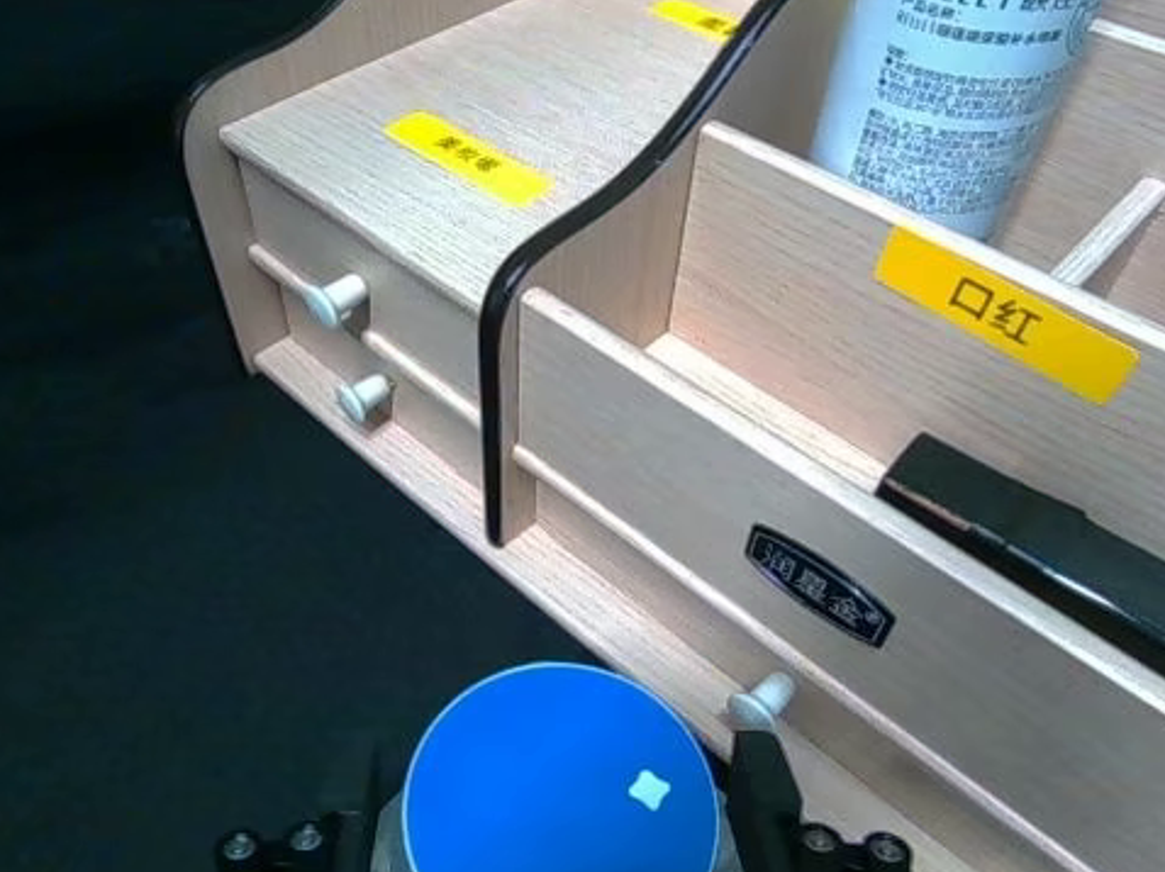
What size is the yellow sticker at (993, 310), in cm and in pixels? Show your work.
Actual span ≈ 4.9 cm
Opposite edges: (884, 250), (1124, 382)
Span in the image = √((1124 − 884)² + (382 − 250)²) = 274 px
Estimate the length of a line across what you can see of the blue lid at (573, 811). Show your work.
Actual span ≈ 5.3 cm
Opposite edges: (403, 811), (717, 811)
Span in the image = 717 − 403 = 314 px
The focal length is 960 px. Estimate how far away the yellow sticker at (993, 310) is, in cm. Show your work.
Distance = focal length × actual span ÷ span in the image = 960 × 4.9 ÷ 274 = 17.2 cm
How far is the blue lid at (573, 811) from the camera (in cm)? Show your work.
Distance = focal length × actual span ÷ span in the image = 960 × 5.3 ÷ 314 = 16.2 cm
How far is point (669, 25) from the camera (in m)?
0.291
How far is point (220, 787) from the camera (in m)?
0.220
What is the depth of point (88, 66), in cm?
44.5
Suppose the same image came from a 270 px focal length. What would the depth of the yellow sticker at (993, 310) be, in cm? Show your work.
Distance = focal length × actual span ÷ span in the image = 270 × 4.9 ÷ 274 = 4.8 cm
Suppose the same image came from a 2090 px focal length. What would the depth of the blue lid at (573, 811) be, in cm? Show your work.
Distance = focal length × actual span ÷ span in the image = 2090 × 5.3 ÷ 314 = 35.3 cm
